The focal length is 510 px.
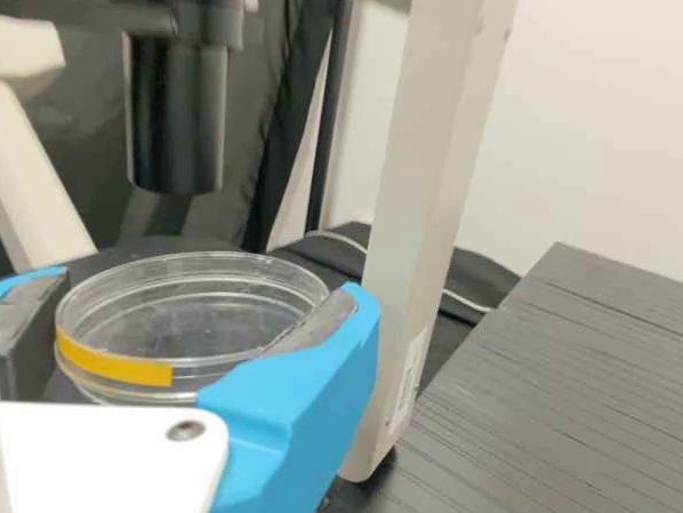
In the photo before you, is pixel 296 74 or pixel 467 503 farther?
pixel 296 74

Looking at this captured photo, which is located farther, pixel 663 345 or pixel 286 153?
pixel 286 153

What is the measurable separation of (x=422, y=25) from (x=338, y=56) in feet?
3.14

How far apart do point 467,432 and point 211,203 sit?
3.260ft

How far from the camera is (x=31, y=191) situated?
0.33 metres

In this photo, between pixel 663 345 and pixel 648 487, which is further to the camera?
pixel 663 345

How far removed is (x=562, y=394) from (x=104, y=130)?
87.9cm

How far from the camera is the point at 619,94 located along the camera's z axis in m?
0.86

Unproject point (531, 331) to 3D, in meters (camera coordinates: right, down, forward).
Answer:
(0.154, 0.061, 0.418)

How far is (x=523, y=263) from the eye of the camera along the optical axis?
1.02 metres

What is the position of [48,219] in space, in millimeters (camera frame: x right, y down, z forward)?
(-184, -23, 327)

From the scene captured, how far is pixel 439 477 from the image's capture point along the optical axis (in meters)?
0.25

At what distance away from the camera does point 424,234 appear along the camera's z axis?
190 mm

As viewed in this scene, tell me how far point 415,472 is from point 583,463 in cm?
10.0

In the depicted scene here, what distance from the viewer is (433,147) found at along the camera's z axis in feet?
0.59

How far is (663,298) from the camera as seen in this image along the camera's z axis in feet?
1.80

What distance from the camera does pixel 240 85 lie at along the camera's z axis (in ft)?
3.58
